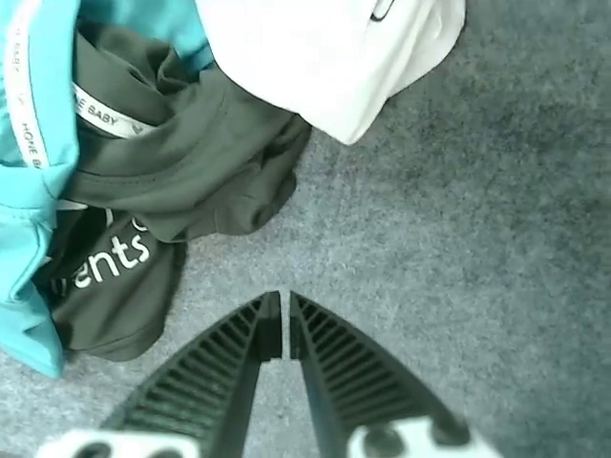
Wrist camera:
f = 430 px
Camera-to-surface at [100, 60] range?
1: 18 cm
2: 39 cm
1
Camera-to-white shirt at [325, 49] range?
1: 4 cm
2: 11 cm
3: 17 cm
4: 7 cm
3
Camera-to-teal shirt at [33, 114] range?
1: 9 cm
2: 18 cm
2
